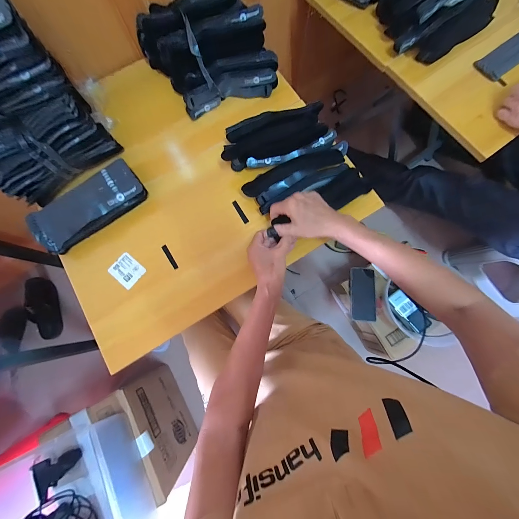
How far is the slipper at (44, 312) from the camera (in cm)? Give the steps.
Opposite edges: (37, 277), (47, 340)
True span across the view ≈ 25.7 cm
Span in the image = √((47 − 37)² + (340 − 277)²) = 64 px
Focal length ≈ 240 px
Distance = focal length × true span ÷ span in the image = 240 × 25.7 ÷ 64 = 96.4 cm
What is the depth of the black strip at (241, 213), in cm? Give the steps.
Opposite edges: (233, 201), (247, 223)
True span across the view ≈ 5.3 cm
Span in the image = √((247 − 233)² + (223 − 201)²) = 26 px
Distance = focal length × true span ÷ span in the image = 240 × 5.3 ÷ 26 = 48.9 cm
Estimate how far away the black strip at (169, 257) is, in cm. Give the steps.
Opposite edges: (163, 245), (177, 269)
True span across the view ≈ 5.3 cm
Span in the image = √((177 − 163)² + (269 − 245)²) = 28 px
Distance = focal length × true span ÷ span in the image = 240 × 5.3 ÷ 28 = 45.4 cm
